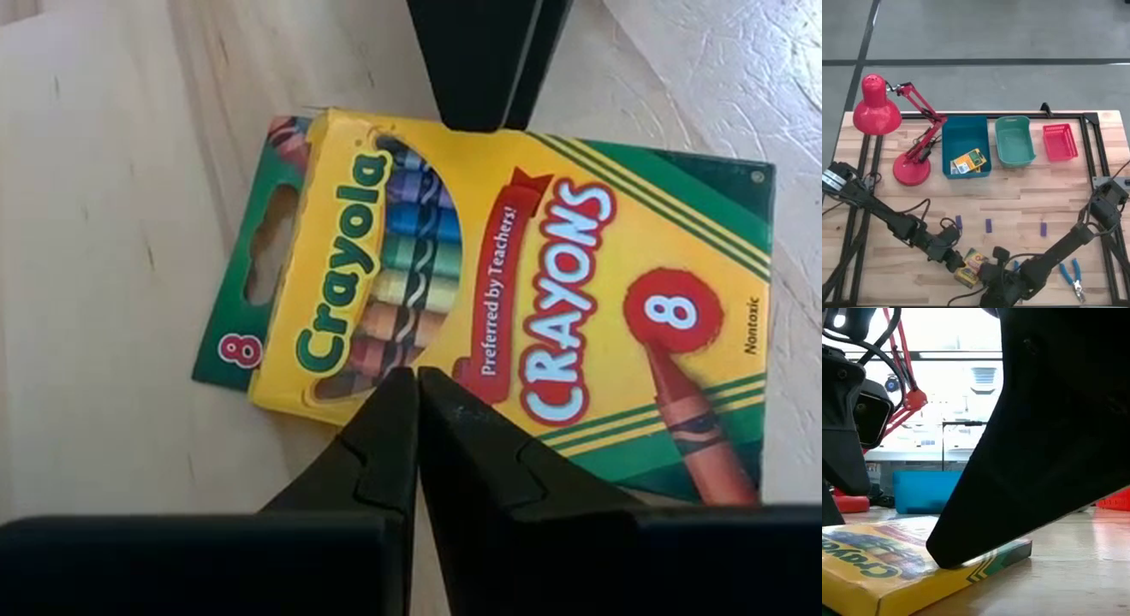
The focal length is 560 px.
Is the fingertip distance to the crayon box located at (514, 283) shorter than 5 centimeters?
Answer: yep
